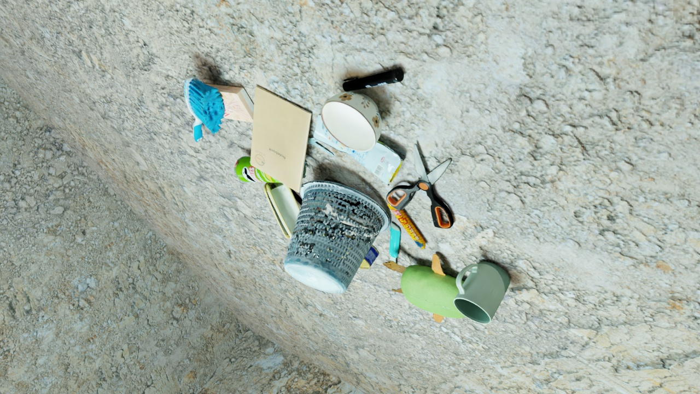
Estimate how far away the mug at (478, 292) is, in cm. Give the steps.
Edges: (492, 262), (465, 316)
Real size parallel to the image plane: about 12.4 cm
Size in the image = sqrt((492 - 465)^2 + (316 - 262)^2) = 60 px
Focal length: about 500 px
Distance from the camera = focal length * real size / size in the image = 500 * 12.4 / 60 = 103.3 cm
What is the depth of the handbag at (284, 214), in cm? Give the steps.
Edges: (266, 183), (290, 237)
Real size parallel to the image plane: about 15.8 cm
Size in the image = sqrt((290 - 266)^2 + (237 - 183)^2) = 59 px
Distance from the camera = focal length * real size / size in the image = 500 * 15.8 / 59 = 133.9 cm
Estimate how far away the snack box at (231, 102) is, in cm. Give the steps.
Edges: (206, 83), (252, 122)
Real size parallel to the image plane: about 13.9 cm
Size in the image = sqrt((252 - 206)^2 + (122 - 83)^2) = 60 px
Distance from the camera = focal length * real size / size in the image = 500 * 13.9 / 60 = 115.8 cm
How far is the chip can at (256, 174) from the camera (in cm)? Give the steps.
Edges: (244, 156), (276, 183)
Real size parallel to the image plane: about 10.5 cm
Size in the image = sqrt((276 - 244)^2 + (183 - 156)^2) = 42 px
Distance from the camera = focal length * real size / size in the image = 500 * 10.5 / 42 = 125.0 cm
